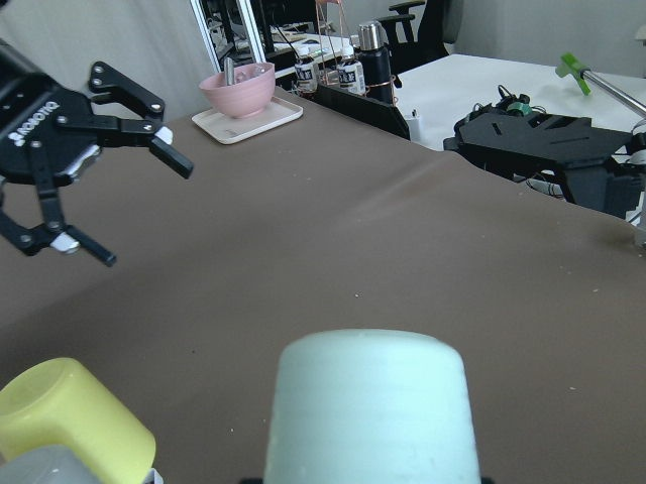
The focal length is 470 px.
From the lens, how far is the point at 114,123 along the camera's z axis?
1.122ft

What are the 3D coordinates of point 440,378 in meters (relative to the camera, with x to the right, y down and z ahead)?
(0.030, 0.036, 0.120)

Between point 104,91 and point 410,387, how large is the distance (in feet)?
1.117

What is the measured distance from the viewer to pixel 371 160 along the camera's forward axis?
82.1 cm

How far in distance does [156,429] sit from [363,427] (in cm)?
38.6

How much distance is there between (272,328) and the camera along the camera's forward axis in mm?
519

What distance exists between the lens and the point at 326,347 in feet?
0.519

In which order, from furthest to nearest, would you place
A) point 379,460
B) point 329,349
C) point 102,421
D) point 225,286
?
point 225,286
point 102,421
point 329,349
point 379,460

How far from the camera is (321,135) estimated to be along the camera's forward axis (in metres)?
0.981

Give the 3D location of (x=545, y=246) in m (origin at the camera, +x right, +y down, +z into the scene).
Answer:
(0.251, 0.007, 0.529)

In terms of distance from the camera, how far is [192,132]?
3.964ft

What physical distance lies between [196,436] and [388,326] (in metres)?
0.211

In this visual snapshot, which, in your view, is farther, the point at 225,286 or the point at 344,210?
the point at 344,210

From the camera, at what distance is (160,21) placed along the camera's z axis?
1741 millimetres

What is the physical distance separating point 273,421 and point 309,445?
0.67 inches

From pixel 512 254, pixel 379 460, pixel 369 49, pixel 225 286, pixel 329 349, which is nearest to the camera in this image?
pixel 379 460

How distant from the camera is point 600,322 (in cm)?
42.6

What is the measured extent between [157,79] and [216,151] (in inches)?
37.79

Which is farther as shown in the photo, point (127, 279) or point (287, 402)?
point (127, 279)

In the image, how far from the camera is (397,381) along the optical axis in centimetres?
11.9

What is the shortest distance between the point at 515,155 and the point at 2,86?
0.627m

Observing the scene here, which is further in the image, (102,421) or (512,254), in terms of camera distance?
(512,254)

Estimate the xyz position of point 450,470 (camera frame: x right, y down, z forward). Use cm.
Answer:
(3.0, 5.5, 11.2)
